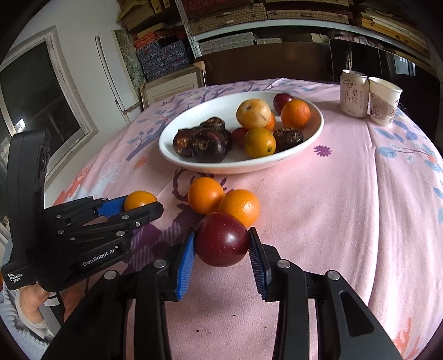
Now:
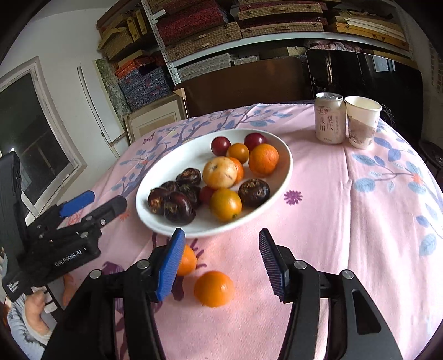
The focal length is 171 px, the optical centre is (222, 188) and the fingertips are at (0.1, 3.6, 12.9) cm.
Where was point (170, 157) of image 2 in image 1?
[194, 109]
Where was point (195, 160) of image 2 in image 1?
[220, 113]
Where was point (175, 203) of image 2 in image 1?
[206, 139]
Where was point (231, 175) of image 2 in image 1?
[265, 117]
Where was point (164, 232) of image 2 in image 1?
[191, 165]
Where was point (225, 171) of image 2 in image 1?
[259, 112]
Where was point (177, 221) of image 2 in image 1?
[207, 160]
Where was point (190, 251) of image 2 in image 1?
[220, 187]
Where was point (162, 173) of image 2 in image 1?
[186, 123]
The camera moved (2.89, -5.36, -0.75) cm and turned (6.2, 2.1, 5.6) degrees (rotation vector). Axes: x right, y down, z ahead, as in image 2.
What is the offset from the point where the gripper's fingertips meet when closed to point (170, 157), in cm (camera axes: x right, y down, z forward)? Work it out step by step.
Match in image 1: (194, 109)
Lens distortion: too large to triangulate
Depth ≈ 34.4 cm
Right of the camera ≈ -11.0 cm
Down from the camera ≈ -6.6 cm
From the fingertips = (right, down, depth) − fingertips = (-11.0, -6.6, 34.4) − (0.1, 3.6, 12.9) = (-11.1, -10.2, 21.5) cm
Would the fingertips close on that exact spot? no
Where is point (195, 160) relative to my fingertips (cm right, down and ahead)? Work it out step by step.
Match in image 1: (220, 113)
Lens distortion: too large to triangulate
Depth ≈ 34.6 cm
Right of the camera ≈ -5.6 cm
Down from the camera ≈ -5.9 cm
From the fingertips = (right, down, depth) − fingertips = (-5.6, -5.9, 34.6) − (0.1, 3.6, 12.9) = (-5.7, -9.5, 21.7) cm
Would the fingertips close on that exact spot? no
